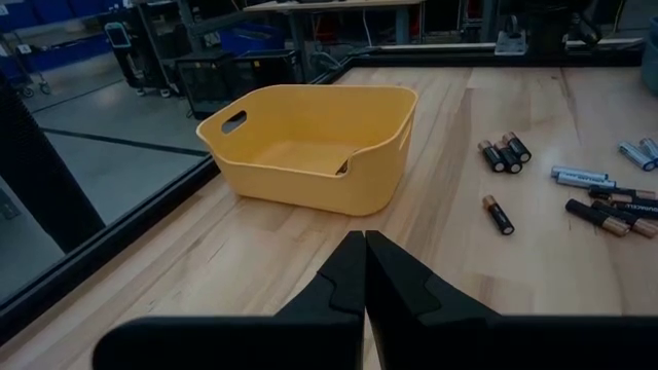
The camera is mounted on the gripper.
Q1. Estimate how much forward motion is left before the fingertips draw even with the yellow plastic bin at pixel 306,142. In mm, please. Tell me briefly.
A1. 327 mm ahead.

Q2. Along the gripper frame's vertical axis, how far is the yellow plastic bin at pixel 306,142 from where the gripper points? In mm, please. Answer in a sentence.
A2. In gripper coordinates, the vertical correction needed to align with the yellow plastic bin at pixel 306,142 is 36 mm down.

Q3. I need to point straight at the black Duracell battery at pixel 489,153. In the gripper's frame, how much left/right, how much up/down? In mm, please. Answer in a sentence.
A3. The gripper should go 155 mm right and 29 mm down.

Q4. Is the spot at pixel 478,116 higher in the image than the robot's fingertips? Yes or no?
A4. Yes.

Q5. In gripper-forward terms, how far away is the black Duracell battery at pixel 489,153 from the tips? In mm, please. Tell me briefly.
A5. Roughly 243 mm.

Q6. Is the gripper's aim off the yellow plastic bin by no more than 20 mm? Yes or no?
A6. No

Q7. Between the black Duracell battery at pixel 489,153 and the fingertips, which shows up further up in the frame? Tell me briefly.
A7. In the frame, the black Duracell battery at pixel 489,153 appears further up.

